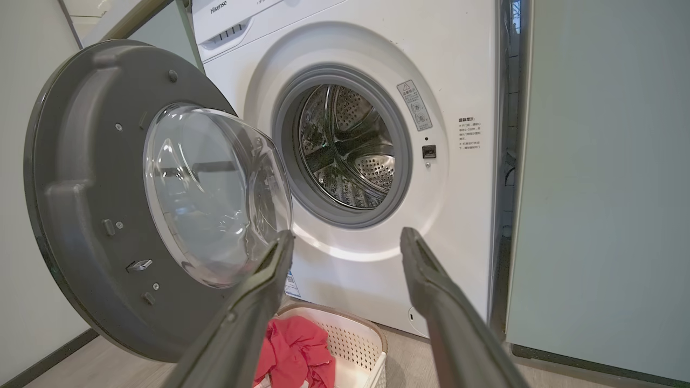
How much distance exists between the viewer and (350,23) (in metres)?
0.407

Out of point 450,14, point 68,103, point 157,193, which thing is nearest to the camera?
point 68,103

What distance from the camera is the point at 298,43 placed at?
47.9 centimetres

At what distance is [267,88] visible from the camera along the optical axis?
1.845 ft

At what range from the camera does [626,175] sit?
0.327 m

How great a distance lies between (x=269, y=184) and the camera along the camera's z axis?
1.610ft

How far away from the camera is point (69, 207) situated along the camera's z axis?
20.7 centimetres

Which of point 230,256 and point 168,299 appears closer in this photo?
point 168,299

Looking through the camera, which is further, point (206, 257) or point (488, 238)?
point (488, 238)

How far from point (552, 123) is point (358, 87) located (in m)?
0.288

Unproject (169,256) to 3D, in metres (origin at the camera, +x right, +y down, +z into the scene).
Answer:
(-0.191, 0.068, 0.287)

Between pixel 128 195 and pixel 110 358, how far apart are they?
0.909 meters

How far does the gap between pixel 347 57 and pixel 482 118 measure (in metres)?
0.238

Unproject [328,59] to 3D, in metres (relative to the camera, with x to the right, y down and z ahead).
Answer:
(-0.028, -0.240, 0.465)

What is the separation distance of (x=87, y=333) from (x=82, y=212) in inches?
44.18

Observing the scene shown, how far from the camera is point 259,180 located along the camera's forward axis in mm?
468

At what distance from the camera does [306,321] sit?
0.619m

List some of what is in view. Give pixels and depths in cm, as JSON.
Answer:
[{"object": "drum", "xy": [350, 156], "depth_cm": 86.6}, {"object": "warning sticker", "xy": [414, 104], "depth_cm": 42.8}]
